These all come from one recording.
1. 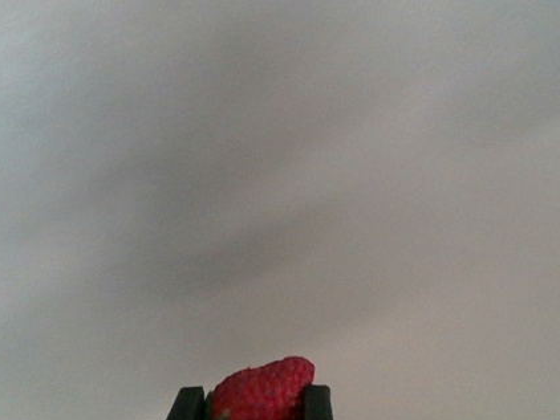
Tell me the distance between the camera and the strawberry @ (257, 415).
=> 14.6 centimeters
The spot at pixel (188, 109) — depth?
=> 27.2 centimeters
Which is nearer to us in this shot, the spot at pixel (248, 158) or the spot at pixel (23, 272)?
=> the spot at pixel (248, 158)
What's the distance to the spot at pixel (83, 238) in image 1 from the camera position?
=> 31.5 centimeters
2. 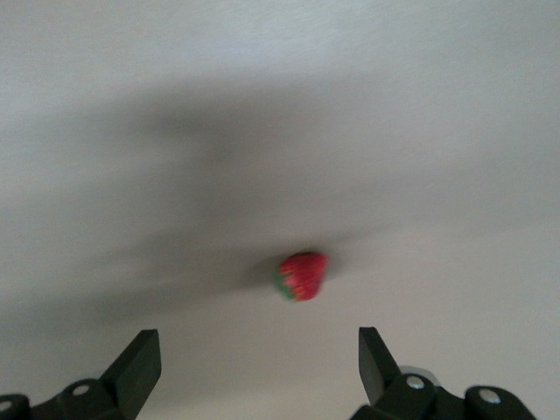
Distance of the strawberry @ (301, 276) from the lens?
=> 22.8 centimeters
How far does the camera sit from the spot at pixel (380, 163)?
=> 21.5 centimeters
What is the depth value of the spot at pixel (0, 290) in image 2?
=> 23.8 centimeters
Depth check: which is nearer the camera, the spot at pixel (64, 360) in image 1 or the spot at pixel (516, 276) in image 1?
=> the spot at pixel (516, 276) in image 1
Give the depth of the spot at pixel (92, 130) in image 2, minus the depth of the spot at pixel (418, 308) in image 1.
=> -13.8 centimeters
